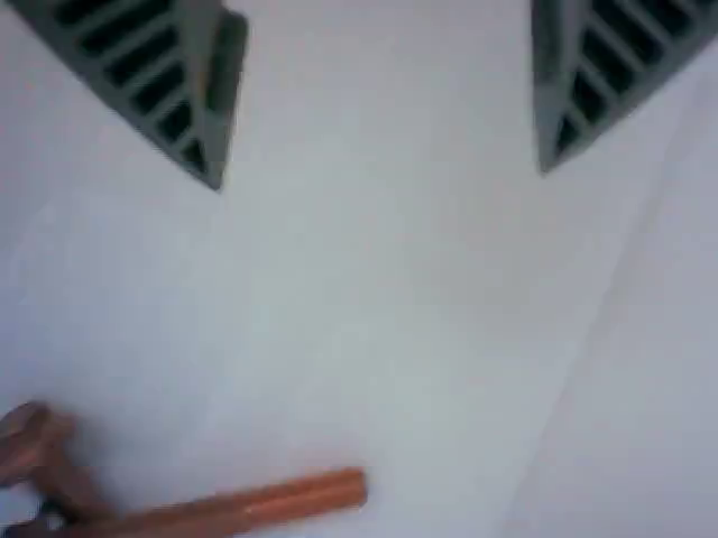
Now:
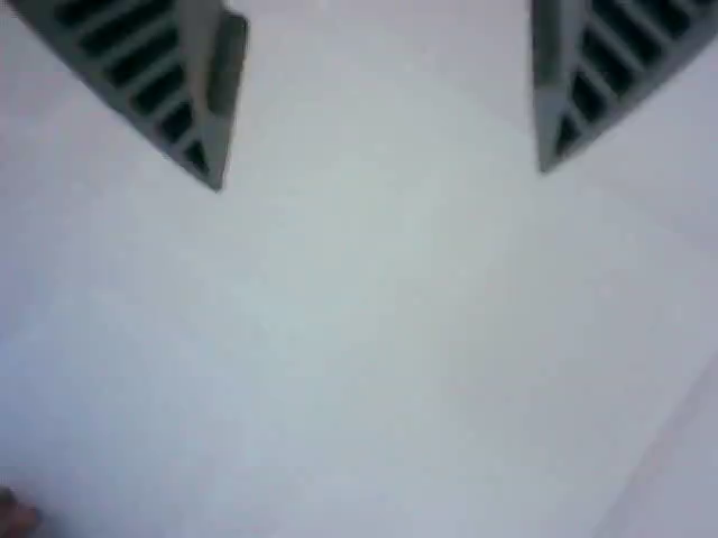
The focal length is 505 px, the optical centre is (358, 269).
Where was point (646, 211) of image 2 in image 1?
[639, 235]
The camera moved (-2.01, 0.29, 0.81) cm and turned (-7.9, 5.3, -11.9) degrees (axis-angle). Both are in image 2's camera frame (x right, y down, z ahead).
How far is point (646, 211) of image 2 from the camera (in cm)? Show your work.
Same point in image 1: (639, 235)
Lens distortion: small
With the camera's turn undone = (639, 235) rotated by (7.9, -5.3, 11.9) degrees = (591, 220)
Disparity in x = 591 - 646 = -55 px
Pixels from centre = 591 - 358 = 233 px
Depth = (focal length · move right - pixels from centre · move ahead) / disparity = (505 · (-2.01) - 233 · 0.81) / (-55) = (-1015.05 - 188.73) / (-55) = -1203.78 / (-55) = 21.9 cm
